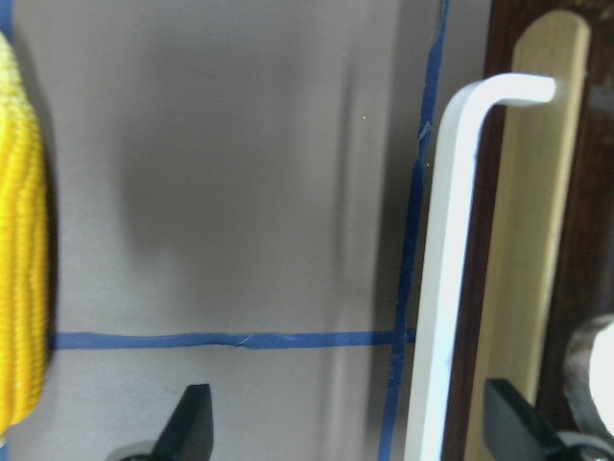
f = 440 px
Q: distance left right from fingers to the white handle @ [470, 105]?
A. right: 36 millimetres
B. left: 36 millimetres
A: A
Q: Could you estimate how far the white handle @ [470, 105] is from the camera?
A. 133 millimetres
B. 79 millimetres
C. 224 millimetres
A: A
Q: What's the image-vertical offset of the white handle @ [470, 105] from the gripper's line in the wrist camera?
A. up: 98 millimetres
B. down: 98 millimetres
A: A
